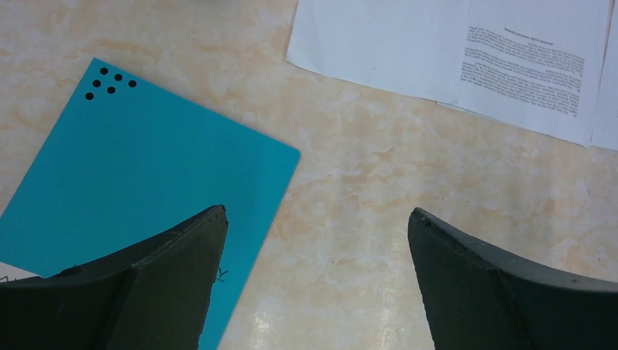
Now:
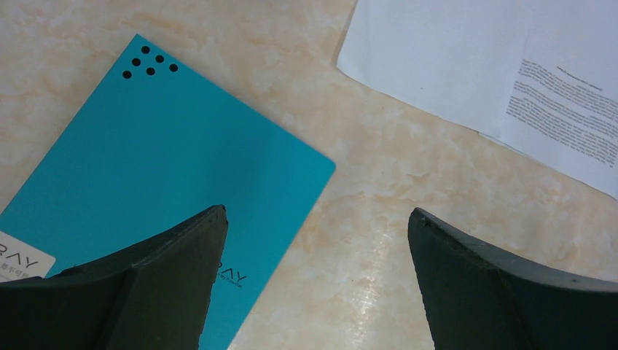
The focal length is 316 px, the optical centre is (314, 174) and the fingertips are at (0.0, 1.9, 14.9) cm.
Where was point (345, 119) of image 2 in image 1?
[303, 108]
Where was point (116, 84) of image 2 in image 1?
[80, 106]
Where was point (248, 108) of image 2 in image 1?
[209, 111]
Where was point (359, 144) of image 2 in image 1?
[321, 130]
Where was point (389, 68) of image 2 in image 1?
[339, 54]
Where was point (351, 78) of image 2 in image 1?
[304, 69]
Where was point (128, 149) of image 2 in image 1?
[99, 164]
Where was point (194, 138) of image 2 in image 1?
[160, 146]
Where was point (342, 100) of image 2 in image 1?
[298, 90]
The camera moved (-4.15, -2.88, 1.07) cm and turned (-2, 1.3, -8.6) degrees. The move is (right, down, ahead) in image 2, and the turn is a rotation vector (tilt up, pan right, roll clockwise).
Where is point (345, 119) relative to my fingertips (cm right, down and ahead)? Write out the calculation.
Match in image 1: (303, 108)
Lens distortion: small
Without the rotation = (303, 108) rotated by (2, -1.3, 8.6) degrees = (307, 95)
Shift in x = 307 - 345 = -38 px
Pixels from centre = 307 - 314 = -7 px
Depth = (focal length × move right - pixels from centre × move ahead) / shift = (316 × (-4.15) - (-7) × 1.07) / (-38) = (-1311.4 - (-7.49)) / (-38) = -1303.91 / (-38) = 34.3 cm
Right of the camera = (x - centre x) × depth / focal length = (345 - 314) × 34.3 / 316 = 3.4 cm
Down from the camera = (y - centre y) × depth / focal length = (119 - 174) × 34.3 / 316 = -6.0 cm
Offset = (right, down, depth) - fingertips = (3.4, -6.0, 34.3) - (0.0, 1.9, 14.9) = (3.4, -7.9, 19.4) cm
Would the fingertips close on that exact spot? no
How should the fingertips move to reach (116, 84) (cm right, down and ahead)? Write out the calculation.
Match in image 1: (80, 106)
Lens distortion: small
Without the rotation = (80, 106) rotated by (2, -1.3, 8.6) degrees = (80, 57)
Shift in x = 80 - 116 = -36 px
Pixels from centre = 80 - 314 = -234 px
Depth = (focal length × move right - pixels from centre × move ahead) / shift = (316 × (-4.15) - (-234) × 1.07) / (-36) = (-1311.4 - (-250.38)) / (-36) = -1061.02 / (-36) = 29.5 cm
Right of the camera ≈ -18.7 cm
Down from the camera ≈ -8.5 cm
Offset = (right, down, depth) - fingertips = (-18.7, -8.5, 29.5) - (0.0, 1.9, 14.9) = (-18.7, -10.4, 14.6) cm
Would the fingertips close on that exact spot? no
